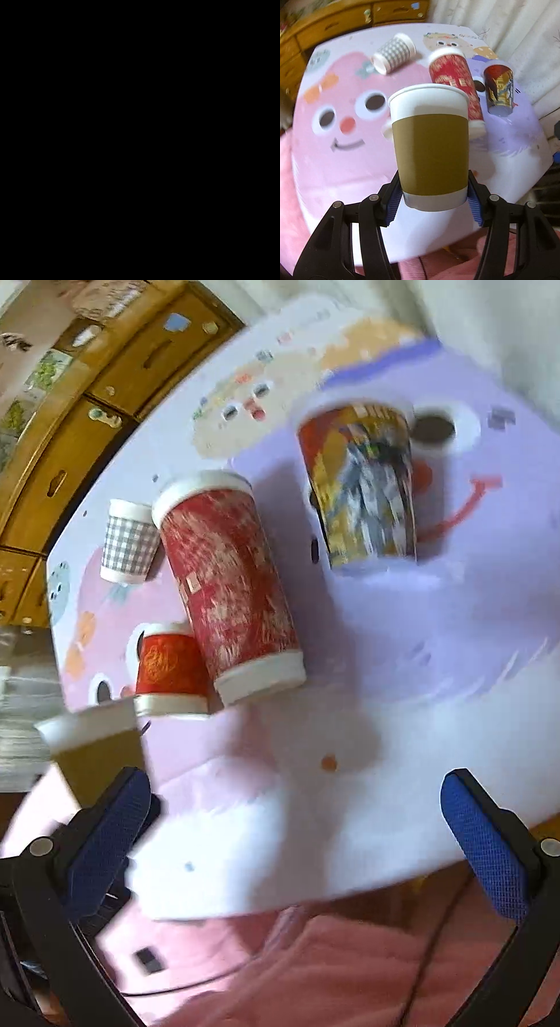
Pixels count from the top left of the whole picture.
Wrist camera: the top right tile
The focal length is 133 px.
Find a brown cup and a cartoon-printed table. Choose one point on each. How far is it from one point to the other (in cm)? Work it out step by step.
Brown cup: pixel (430, 146), depth ≈ 8.5 cm
Cartoon-printed table: pixel (330, 155), depth ≈ 19.2 cm
Offset across the image ≈ 20.0 cm
Depth offset = 19.2 - 8.5 = 10.7 cm
Distance = √(offset across the image² + depth offset²) = √(20.0² + 10.7²) = 22.7 cm
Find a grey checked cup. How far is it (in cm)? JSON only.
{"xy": [393, 56], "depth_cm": 25.0}
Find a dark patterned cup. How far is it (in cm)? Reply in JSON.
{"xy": [499, 90], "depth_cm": 26.1}
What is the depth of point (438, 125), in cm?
8.5
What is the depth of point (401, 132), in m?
0.090
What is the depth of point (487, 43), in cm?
45.8
